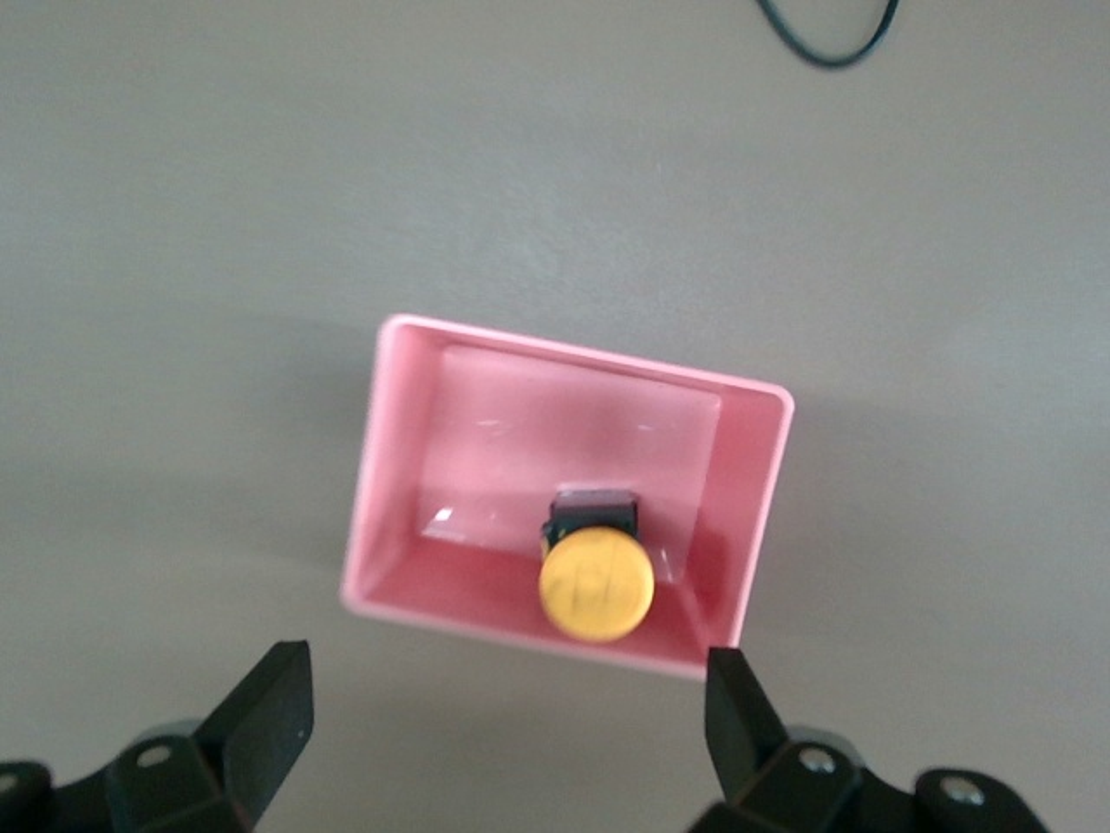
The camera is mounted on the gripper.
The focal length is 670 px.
**Question:** Find the true width of the yellow button. Use centimeters.
**Answer:** 3.9

**Question:** Tell me the distance from the camera to the pink box. Use centimeters.
**Answer:** 30.1

